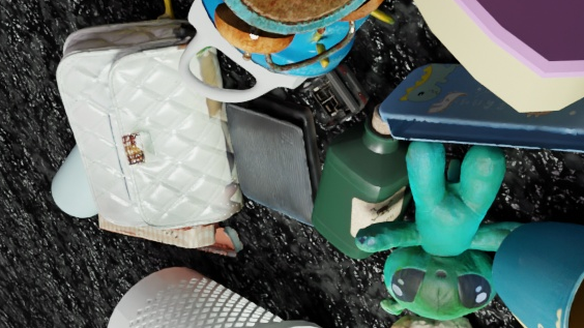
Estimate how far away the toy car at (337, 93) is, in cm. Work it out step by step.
Edge pixels: (314, 118), (363, 89)
True size ≈ 4.2 cm
Size in the image = √((363 − 314)² + (118 − 89)²) = 57 px
Focal length ≈ 950 px
Distance from the camera = focal length × true size / size in the image = 950 × 4.2 / 57 = 70.0 cm
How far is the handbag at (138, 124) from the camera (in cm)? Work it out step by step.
Edge pixels: (125, 22), (167, 228)
True size ≈ 18.6 cm
Size in the image = √((167 − 125)² + (228 − 22)²) = 210 px
Distance from the camera = focal length × true size / size in the image = 950 × 18.6 / 210 = 84.1 cm
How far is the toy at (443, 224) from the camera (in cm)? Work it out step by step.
Edge pixels: (436, 142), (436, 319)
True size ≈ 13.0 cm
Size in the image = 319 − 142 = 177 px
Distance from the camera = focal length × true size / size in the image = 950 × 13.0 / 177 = 69.8 cm
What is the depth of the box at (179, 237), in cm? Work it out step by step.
Edge pixels: (98, 216), (243, 243)
True size ≈ 15.5 cm
Size in the image = √((243 − 98)² + (243 − 216)²) = 147 px
Distance from the camera = focal length × true size / size in the image = 950 × 15.5 / 147 = 100.2 cm
